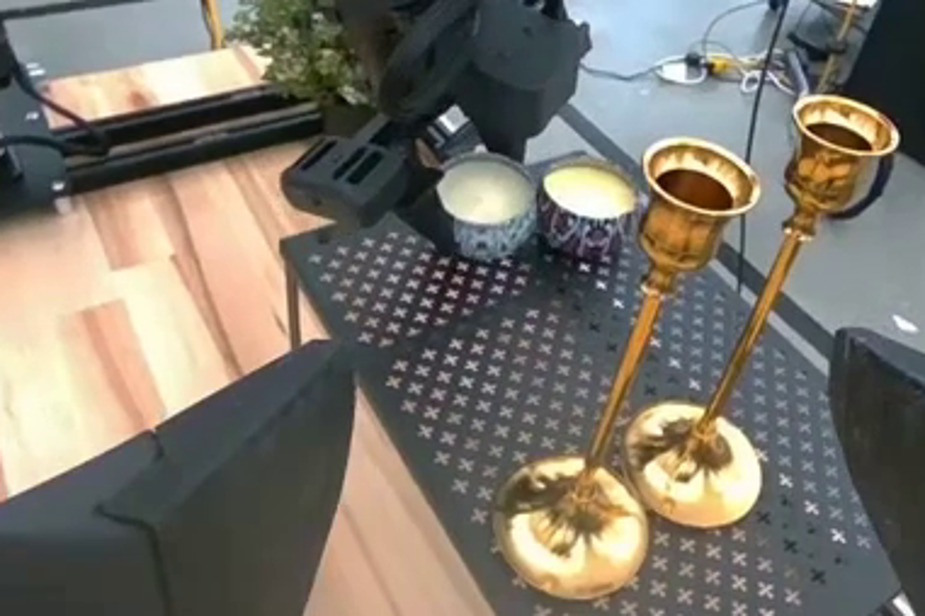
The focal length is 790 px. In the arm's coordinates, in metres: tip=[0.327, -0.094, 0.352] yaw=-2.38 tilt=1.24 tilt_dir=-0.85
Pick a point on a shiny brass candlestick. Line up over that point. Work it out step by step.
Shiny brass candlestick: at (571, 529)
Spot straight below the gripper: below the picture
Offset right in the picture ≈ 0.033 m
Offset up in the picture ≈ 0.097 m
Picture right, in the arm's axes = (cos(yaw), sin(yaw)) = (cos(-2.38), sin(-2.38)) = (-0.724, -0.690)
Picture up, in the arm's axes = (-sin(yaw), cos(yaw)) = (0.690, -0.724)
Move = offset right × picture right + offset up × picture up = 0.033 × (-0.724, -0.690) + 0.097 × (0.690, -0.724) = (0.043, -0.093) m
Goal = tip + move = (0.327, -0.094) + (0.043, -0.093) = (0.370, -0.187) m
Distance to move = √(0.043² + (-0.093)²) = 0.102 m
Lined up already (within 0.02 m)? 0.102 ≥ 0.02, so no
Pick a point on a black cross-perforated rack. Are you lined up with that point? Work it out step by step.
Black cross-perforated rack: at (496, 335)
Spot straight below the gripper: below the picture
Offset right in the picture ≈ -0.001 m
Offset up in the picture ≈ 0.212 m
Picture right, in the arm's axes = (cos(yaw), sin(yaw)) = (cos(-2.38), sin(-2.38)) = (-0.724, -0.690)
Picture up, in the arm's axes = (-sin(yaw), cos(yaw)) = (0.690, -0.724)
Move = offset right × picture right + offset up × picture up = -0.001 × (-0.724, -0.690) + 0.212 × (0.690, -0.724) = (0.147, -0.153) m
Goal = tip + move = (0.327, -0.094) + (0.147, -0.153) = (0.474, -0.247) m
Distance to move = √(0.147² + (-0.153)²) = 0.212 m
Lined up (within 0.02 m)? 0.212 ≥ 0.02, so no
